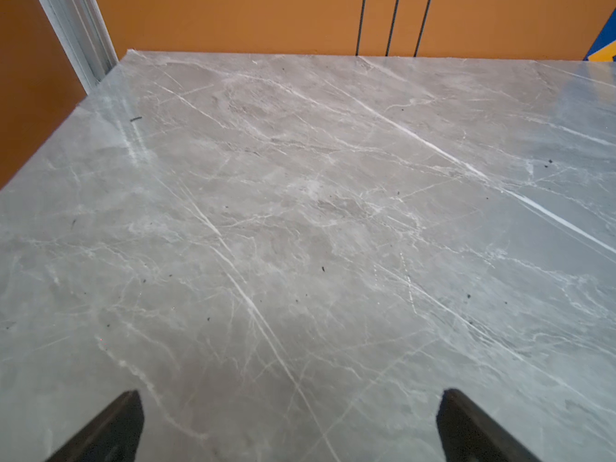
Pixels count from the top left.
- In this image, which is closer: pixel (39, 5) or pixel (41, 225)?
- Pixel (41, 225).
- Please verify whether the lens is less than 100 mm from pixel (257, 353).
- No.
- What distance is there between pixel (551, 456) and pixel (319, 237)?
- 153 mm.
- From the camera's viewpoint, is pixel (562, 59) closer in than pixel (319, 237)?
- No.
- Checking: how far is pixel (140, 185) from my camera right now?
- 244 mm.
